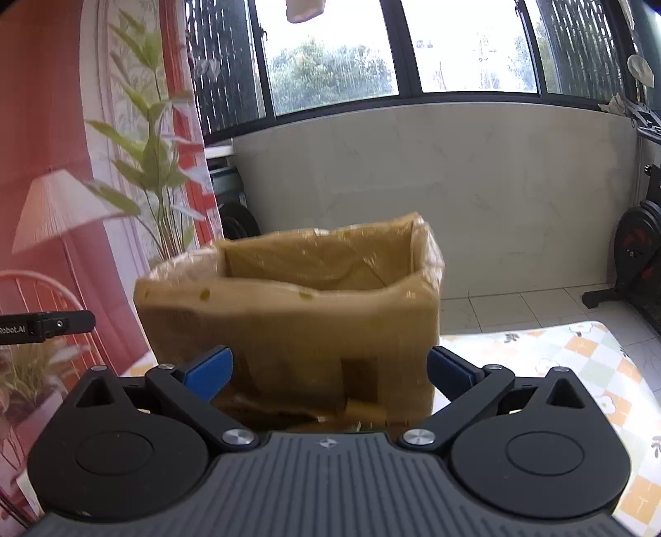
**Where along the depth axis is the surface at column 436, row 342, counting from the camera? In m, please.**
About 0.208 meters.

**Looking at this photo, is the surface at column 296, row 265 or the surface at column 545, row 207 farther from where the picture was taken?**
The surface at column 545, row 207.

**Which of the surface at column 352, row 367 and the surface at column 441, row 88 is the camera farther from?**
The surface at column 441, row 88.

